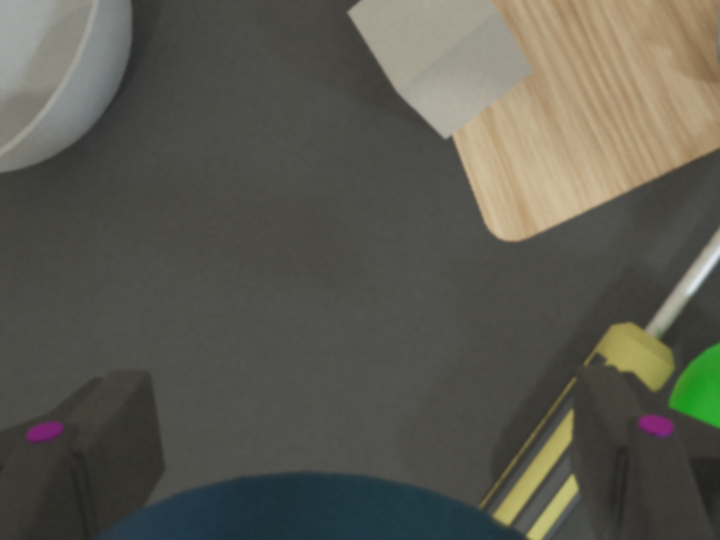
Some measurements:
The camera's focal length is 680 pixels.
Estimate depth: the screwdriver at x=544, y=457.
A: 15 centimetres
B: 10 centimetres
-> A
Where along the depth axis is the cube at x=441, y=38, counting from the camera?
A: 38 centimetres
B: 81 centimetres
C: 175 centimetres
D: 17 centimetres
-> D
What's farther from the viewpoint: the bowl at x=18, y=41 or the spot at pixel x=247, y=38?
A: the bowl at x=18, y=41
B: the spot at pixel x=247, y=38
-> A
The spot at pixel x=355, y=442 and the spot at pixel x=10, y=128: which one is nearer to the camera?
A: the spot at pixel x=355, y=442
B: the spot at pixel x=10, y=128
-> A
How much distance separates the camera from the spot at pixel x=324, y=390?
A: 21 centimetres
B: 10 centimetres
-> A
